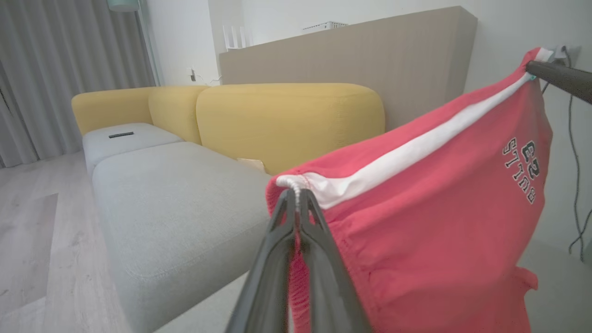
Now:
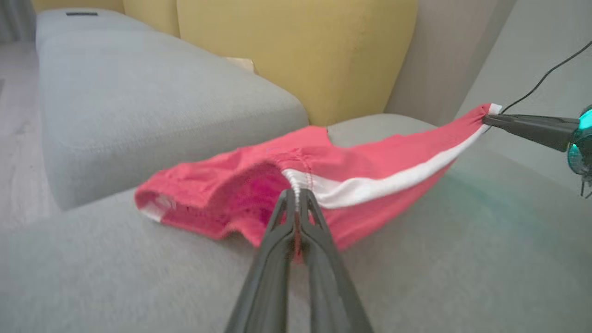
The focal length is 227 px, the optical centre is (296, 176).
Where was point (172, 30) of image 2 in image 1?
[195, 138]
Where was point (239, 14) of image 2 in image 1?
[247, 127]
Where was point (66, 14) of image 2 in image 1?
[109, 136]
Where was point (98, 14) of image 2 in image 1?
[134, 132]
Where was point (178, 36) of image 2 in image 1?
[200, 143]
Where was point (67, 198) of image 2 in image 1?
[138, 315]
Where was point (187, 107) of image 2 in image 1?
[218, 224]
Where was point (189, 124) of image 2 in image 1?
[222, 239]
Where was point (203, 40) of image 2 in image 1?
[220, 144]
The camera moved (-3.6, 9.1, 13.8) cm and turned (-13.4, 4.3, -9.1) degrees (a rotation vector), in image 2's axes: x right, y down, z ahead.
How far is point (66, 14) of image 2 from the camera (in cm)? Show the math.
In image 1: (109, 136)
Lens distortion: too large to triangulate
Depth by eye ≈ 119.1 cm
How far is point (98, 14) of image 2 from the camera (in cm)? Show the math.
In image 1: (134, 132)
Lens distortion: too large to triangulate
Depth by eye ≈ 128.3 cm
